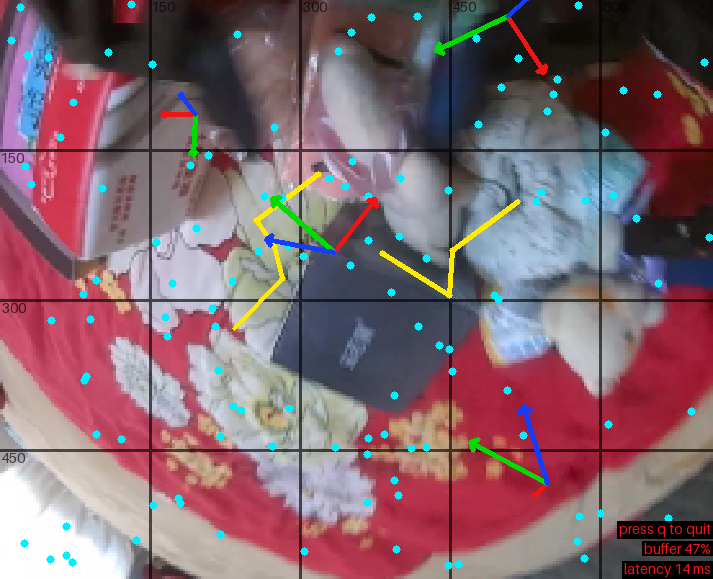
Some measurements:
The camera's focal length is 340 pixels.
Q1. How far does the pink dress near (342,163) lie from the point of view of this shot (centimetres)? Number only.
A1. 10.2

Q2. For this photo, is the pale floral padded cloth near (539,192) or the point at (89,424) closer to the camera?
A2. pale floral padded cloth near (539,192)

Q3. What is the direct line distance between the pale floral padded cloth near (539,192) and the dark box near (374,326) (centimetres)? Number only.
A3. 8.8

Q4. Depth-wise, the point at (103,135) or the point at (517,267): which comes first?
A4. point at (103,135)

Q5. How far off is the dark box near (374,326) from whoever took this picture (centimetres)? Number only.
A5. 14.2

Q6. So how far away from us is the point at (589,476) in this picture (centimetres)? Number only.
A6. 25.5

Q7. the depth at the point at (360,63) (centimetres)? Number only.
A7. 8.4

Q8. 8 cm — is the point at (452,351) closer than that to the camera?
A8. No.

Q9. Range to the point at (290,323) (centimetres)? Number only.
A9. 15.0

